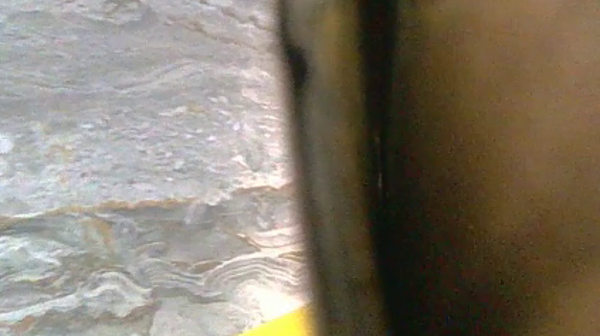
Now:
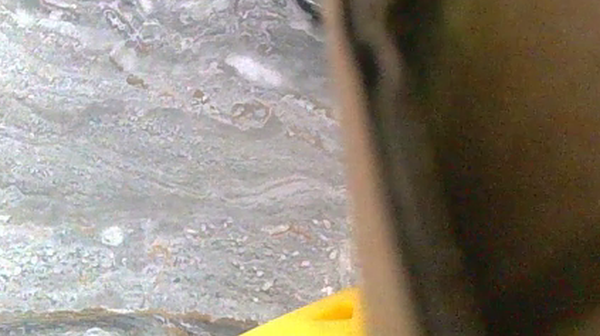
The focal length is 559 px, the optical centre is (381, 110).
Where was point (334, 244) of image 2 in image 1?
[235, 116]
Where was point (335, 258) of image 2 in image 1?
[239, 129]
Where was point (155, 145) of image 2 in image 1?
[26, 48]
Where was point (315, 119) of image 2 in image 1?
[190, 7]
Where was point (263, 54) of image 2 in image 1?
out of view
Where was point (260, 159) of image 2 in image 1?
[143, 49]
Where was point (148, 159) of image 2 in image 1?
[21, 63]
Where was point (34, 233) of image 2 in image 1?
out of view
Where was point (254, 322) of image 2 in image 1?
[174, 200]
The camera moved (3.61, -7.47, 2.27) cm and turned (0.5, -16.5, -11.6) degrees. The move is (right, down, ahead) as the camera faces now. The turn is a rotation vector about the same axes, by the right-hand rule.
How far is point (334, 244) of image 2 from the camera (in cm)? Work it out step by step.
Match in image 1: (235, 116)
Lens distortion: small
With the camera's turn undone = (235, 116) rotated by (-0.5, 16.5, 11.6) degrees = (399, 108)
Parallax in y = 108 - 244 = -136 px
Pixels from centre = 108 - 110 = -2 px
Depth = (focal length · move down - pixels from centre · move ahead) / parallax = (559 · (-7.47) - (-2) · 2.27) / (-136) = (-4175.73 - (-4.54)) / (-136) = -4171.19 / (-136) = 30.7 cm
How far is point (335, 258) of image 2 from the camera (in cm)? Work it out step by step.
Match in image 1: (239, 129)
Lens distortion: small
With the camera's turn undone = (239, 129) rotated by (-0.5, 16.5, 11.6) degrees = (400, 121)
Parallax in y = 121 - 258 = -137 px
Pixels from centre = 121 - 110 = 11 px
Depth = (focal length · move down - pixels from centre · move ahead) / parallax = (559 · (-7.47) - 11 · 2.27) / (-137) = (-4175.73 - 24.97) / (-137) = -4200.7 / (-137) = 30.7 cm
